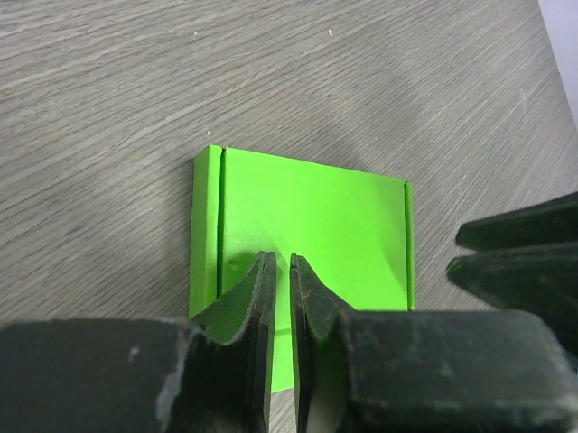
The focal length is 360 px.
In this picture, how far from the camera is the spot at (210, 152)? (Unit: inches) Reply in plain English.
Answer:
Relative to the camera, the spot at (210, 152) sits at a depth of 5.7 inches.
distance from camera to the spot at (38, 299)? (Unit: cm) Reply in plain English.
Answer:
The spot at (38, 299) sits 12.7 centimeters from the camera.
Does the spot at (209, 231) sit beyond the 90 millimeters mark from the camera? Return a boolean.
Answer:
true
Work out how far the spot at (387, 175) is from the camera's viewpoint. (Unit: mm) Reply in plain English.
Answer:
The z-distance from the camera to the spot at (387, 175) is 242 millimeters.
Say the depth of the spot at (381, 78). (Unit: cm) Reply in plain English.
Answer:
The z-distance from the camera to the spot at (381, 78) is 24.8 centimeters.
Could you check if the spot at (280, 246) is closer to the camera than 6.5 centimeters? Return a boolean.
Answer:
false
